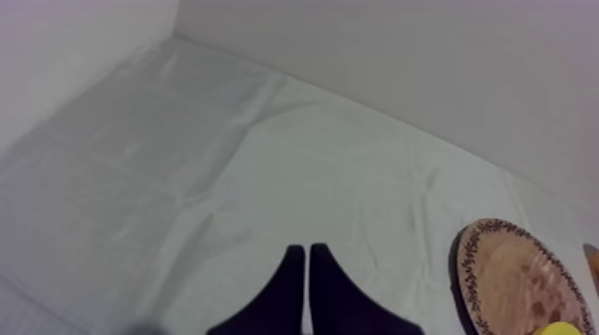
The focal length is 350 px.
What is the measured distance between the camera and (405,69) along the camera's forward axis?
590mm

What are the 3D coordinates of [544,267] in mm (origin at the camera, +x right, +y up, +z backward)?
(373, -149, -413)

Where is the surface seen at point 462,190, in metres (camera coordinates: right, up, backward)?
(0.267, -0.033, -0.522)

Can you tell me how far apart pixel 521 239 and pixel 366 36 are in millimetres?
435

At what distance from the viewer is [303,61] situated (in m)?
0.625

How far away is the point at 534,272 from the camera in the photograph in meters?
0.401

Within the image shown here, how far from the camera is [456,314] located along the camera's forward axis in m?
0.326

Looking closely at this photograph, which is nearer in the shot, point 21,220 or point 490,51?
point 21,220

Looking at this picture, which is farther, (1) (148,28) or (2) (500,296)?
(1) (148,28)

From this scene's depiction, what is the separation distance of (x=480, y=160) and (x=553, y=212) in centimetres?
20.4

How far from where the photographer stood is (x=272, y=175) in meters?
0.424

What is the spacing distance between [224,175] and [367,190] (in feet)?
0.613

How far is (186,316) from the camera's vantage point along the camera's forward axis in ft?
0.850

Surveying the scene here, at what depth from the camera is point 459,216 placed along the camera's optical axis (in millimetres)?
467

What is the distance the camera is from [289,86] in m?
0.601

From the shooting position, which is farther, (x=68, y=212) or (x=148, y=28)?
(x=148, y=28)

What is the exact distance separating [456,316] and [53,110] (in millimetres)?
578

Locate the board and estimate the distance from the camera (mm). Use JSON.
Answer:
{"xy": [517, 280], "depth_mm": 381}
